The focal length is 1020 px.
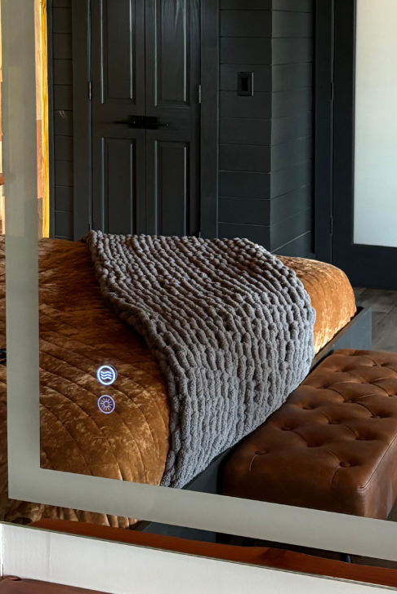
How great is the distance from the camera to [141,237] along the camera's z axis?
126 centimetres

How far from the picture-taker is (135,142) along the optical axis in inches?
48.3

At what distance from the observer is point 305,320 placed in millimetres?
1184

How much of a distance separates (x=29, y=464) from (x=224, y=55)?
594 mm

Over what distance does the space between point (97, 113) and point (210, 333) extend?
11.9 inches

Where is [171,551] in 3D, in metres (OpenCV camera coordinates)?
(-0.03, 0.31, 1.31)

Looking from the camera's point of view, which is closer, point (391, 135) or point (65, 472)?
point (391, 135)

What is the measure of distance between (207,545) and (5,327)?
0.37m

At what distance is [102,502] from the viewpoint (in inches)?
52.9

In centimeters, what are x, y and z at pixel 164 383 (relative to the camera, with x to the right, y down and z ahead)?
(-4, 10, 123)

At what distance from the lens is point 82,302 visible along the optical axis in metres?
1.31

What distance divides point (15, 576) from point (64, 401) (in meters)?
0.27

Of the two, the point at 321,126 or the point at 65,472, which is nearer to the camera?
the point at 321,126

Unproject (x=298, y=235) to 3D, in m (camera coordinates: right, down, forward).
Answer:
(0.12, -0.07, 1.17)

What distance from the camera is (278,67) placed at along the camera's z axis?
114 centimetres

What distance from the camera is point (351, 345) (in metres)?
1.16

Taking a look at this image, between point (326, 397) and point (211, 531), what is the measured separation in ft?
0.74

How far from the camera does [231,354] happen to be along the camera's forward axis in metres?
1.21

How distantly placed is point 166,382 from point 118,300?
0.12 m

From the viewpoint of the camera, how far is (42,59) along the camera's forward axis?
1.26 metres
